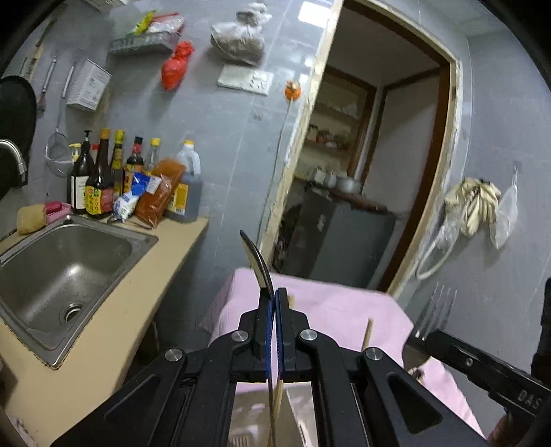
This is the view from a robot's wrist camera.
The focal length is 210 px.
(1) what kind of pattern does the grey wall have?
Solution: it has a tile-like pattern with faint lines and a slightly mottled grey look.
(2) How far from the camera would you say the beige counter located at (x=114, y=330) is in centimetres?
Solution: About 21.7 cm
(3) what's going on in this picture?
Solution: a black robot gripper is in a kitchen with a metal sink and bottles on the left, a mirror-like framed opening on the wall, and a pink cloth-covered surface holding a white container of utensils.
(4) Say the depth of the spot at (x=209, y=264). In centimetres, please.
Solution: About 78.9 cm
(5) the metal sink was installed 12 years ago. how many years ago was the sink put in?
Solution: 12 years ago
(6) what depth is the pink cloth located at (x=331, y=309) at
In centimetres, please.
Solution: About 42.3 cm
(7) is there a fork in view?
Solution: yes, there's a fork over on the right side.
